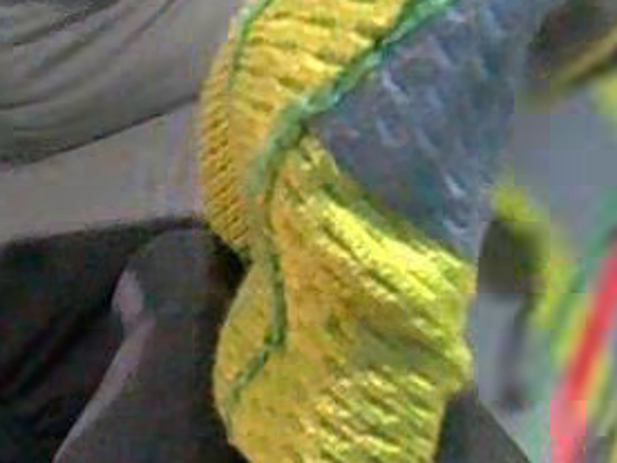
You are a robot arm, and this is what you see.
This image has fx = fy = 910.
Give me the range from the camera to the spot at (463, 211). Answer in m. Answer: 0.056 metres
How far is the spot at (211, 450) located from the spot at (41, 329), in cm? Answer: 32.8 centimetres
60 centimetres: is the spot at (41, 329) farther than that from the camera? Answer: no
